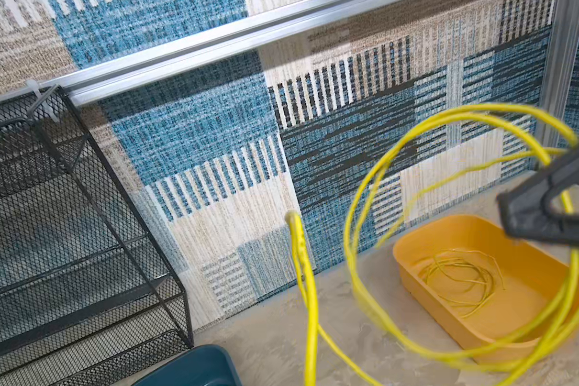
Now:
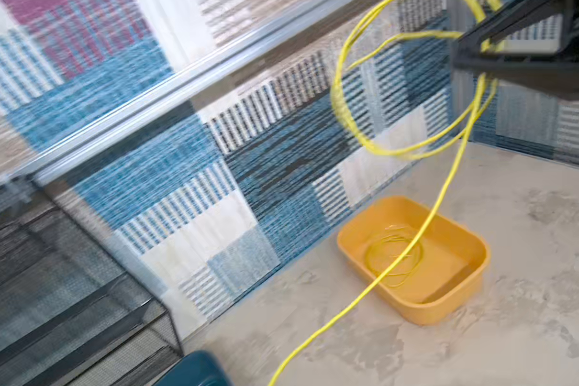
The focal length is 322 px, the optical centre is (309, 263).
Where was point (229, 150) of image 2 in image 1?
[288, 125]
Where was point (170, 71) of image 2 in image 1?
[245, 15]
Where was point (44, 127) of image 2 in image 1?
[92, 45]
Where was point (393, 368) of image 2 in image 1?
out of view
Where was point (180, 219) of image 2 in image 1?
[219, 190]
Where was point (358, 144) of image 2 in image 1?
[427, 154]
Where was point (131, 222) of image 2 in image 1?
[166, 180]
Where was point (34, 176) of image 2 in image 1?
[67, 92]
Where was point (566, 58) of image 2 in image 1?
moved
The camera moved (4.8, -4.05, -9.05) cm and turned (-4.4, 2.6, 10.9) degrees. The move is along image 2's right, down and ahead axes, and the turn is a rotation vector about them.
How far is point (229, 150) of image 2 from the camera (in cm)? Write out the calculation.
Same point in image 1: (288, 125)
Lens distortion: small, but non-square pixels can throw off triangulation
Depth by eye ≈ 57.6 cm
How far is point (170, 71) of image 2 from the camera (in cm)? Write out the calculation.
Same point in image 1: (245, 15)
Lens distortion: small, but non-square pixels can throw off triangulation
Depth by eye ≈ 47.6 cm
